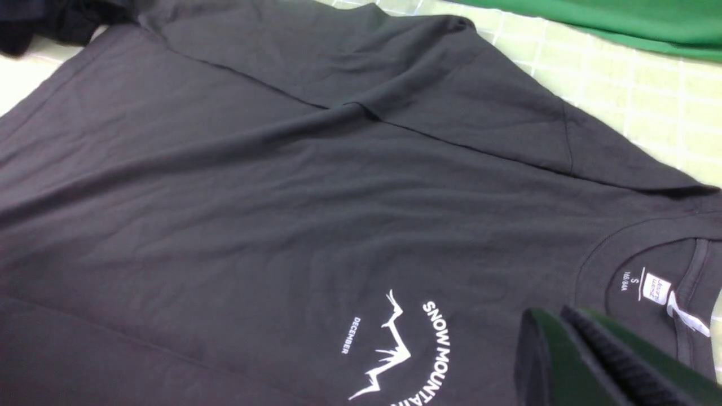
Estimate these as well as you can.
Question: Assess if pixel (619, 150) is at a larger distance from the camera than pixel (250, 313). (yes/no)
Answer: Yes.

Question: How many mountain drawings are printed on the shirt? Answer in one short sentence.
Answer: There is one mountain drawing on the shirt.

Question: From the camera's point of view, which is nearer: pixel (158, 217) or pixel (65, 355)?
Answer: Pixel (65, 355).

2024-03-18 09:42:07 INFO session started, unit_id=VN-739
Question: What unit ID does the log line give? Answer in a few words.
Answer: The unit ID is VN-739

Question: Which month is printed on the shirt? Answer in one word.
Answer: December

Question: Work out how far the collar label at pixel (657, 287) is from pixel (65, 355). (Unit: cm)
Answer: 44.7 centimeters.

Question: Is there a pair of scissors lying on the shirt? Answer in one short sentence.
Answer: No, there are no scissors on the shirt.

